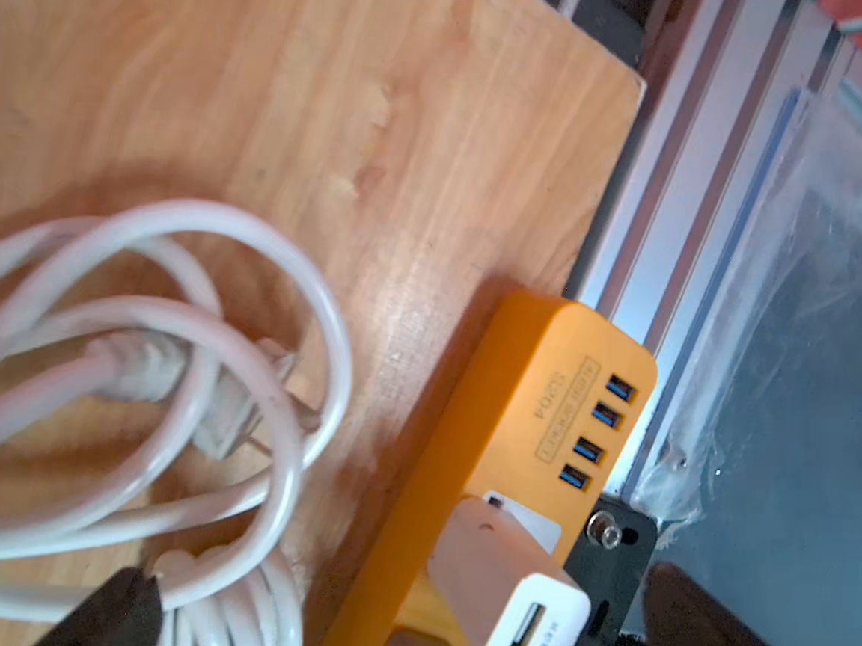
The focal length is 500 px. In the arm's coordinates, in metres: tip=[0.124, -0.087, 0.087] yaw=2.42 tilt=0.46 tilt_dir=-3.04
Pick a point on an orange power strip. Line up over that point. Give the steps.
Orange power strip: at (518, 404)
Spot straight below the gripper: (327, 440)
Gap right in the image ≈ 0.053 m
Gap up in the image ≈ 0.016 m
Image right, in the arm's axes = (cos(yaw), sin(yaw)) = (cos(2.42), sin(2.42)) = (-0.751, 0.661)
Image up, in the arm's axes = (-sin(yaw), cos(yaw)) = (-0.661, -0.751)
Move = gap right · image right + gap up · image up = 0.053 · (-0.751, 0.661) + 0.016 · (-0.661, -0.751) = (-0.050, 0.023) m
New position = tip + move = (0.124, -0.087) + (-0.050, 0.023) = (0.074, -0.064) m
Distance to move = √((-0.050)² + 0.023²) = 0.055 m
Lined up to begin with (within 0.02 m)? 0.055 ≥ 0.02, so no
